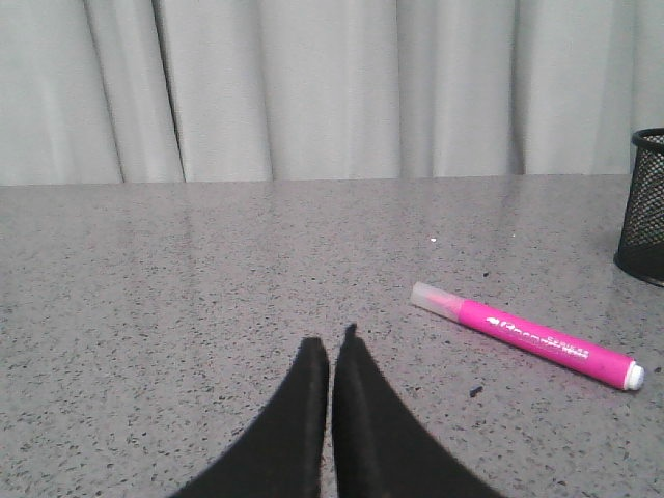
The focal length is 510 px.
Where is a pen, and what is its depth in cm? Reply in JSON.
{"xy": [579, 355], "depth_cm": 26.5}
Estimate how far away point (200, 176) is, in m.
0.62
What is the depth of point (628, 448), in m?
0.22
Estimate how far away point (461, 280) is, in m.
0.37
